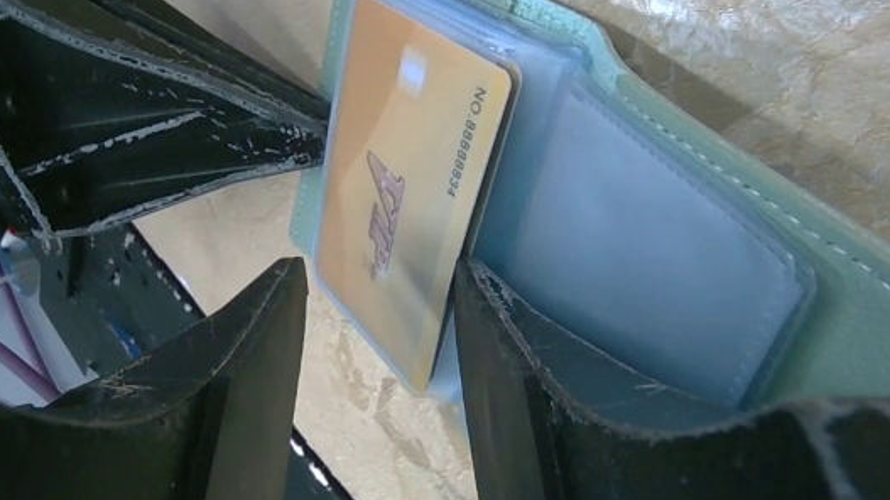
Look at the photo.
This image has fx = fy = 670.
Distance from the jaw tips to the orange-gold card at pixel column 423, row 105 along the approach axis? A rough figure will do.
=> 2 cm.
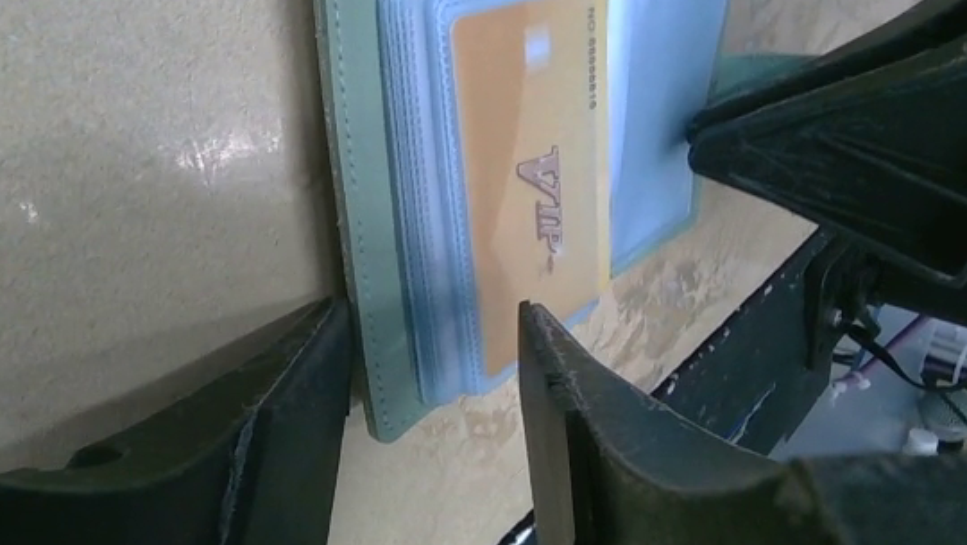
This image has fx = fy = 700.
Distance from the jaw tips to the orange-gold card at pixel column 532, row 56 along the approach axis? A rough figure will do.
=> 5 cm.
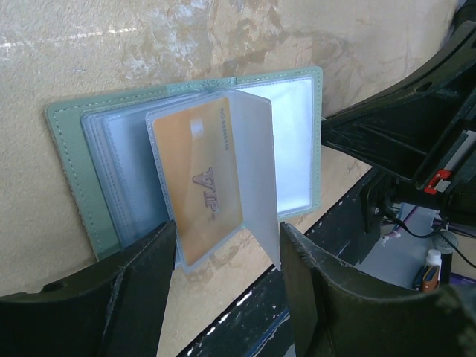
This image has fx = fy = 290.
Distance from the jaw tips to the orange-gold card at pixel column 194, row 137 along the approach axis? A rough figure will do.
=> 4 cm.
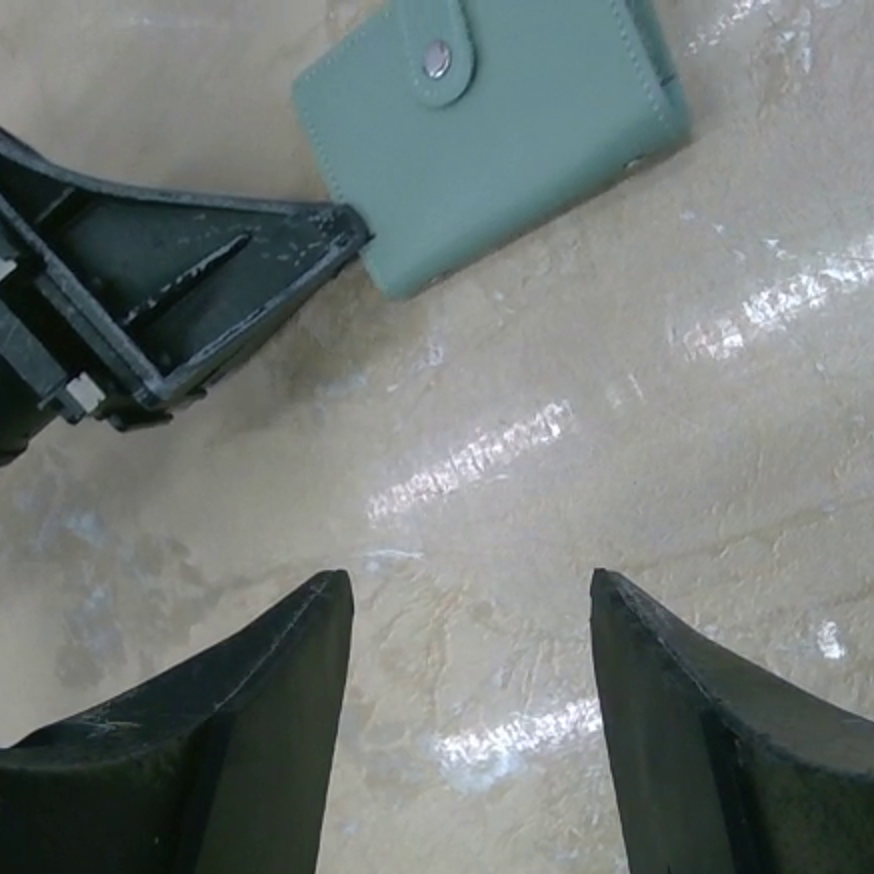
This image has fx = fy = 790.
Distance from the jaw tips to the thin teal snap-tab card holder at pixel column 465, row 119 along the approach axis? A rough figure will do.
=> 14 cm.
